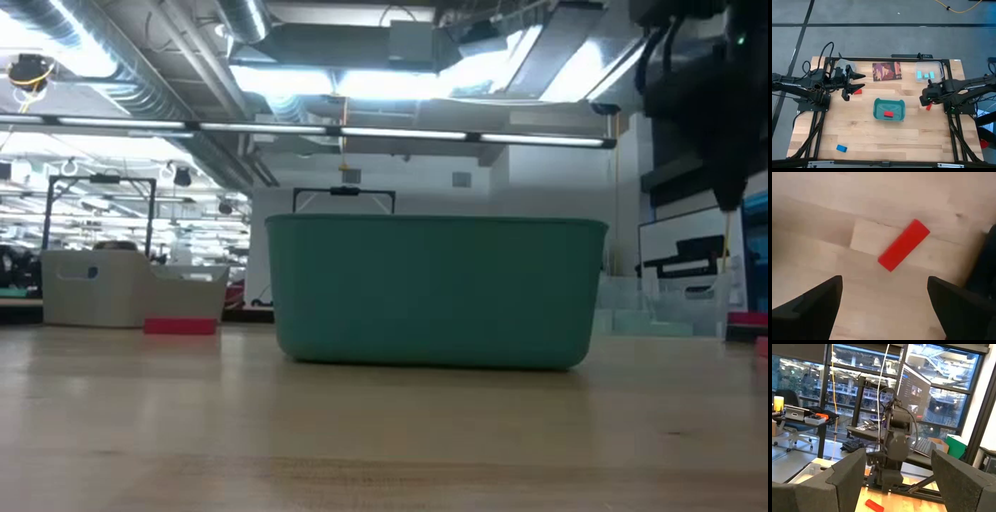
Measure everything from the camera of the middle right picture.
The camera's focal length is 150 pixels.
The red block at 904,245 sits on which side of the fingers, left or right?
right
